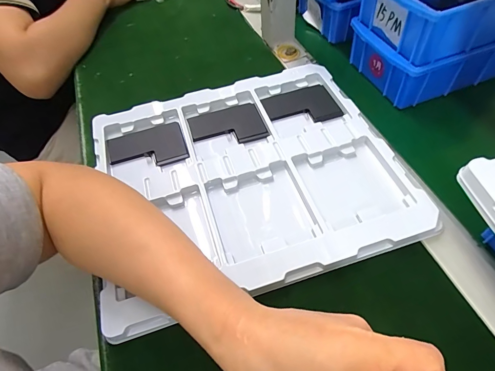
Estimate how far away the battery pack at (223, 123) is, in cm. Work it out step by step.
Edges: (192, 136), (261, 118)
True size ≈ 9.1 cm
Apparent size = √((261 − 192)² + (136 − 118)²) = 71 px
Focal length ≈ 330 px
Distance from the camera = focal length × true size ÷ apparent size = 330 × 9.1 ÷ 71 = 42.3 cm
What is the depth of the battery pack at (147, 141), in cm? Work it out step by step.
Edges: (109, 159), (184, 139)
True size ≈ 9.5 cm
Apparent size = √((184 − 109)² + (159 − 139)²) = 78 px
Distance from the camera = focal length × true size ÷ apparent size = 330 × 9.5 ÷ 78 = 40.2 cm
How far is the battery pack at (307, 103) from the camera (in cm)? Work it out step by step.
Edges: (268, 116), (334, 99)
True size ≈ 8.8 cm
Apparent size = √((334 − 268)² + (116 − 99)²) = 68 px
Distance from the camera = focal length × true size ÷ apparent size = 330 × 8.8 ÷ 68 = 42.7 cm
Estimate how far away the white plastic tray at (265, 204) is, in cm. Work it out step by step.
Edges: (101, 327), (439, 210)
True size ≈ 39.7 cm
Apparent size = √((439 − 101)² + (327 − 210)²) = 358 px
Distance from the camera = focal length × true size ÷ apparent size = 330 × 39.7 ÷ 358 = 36.6 cm
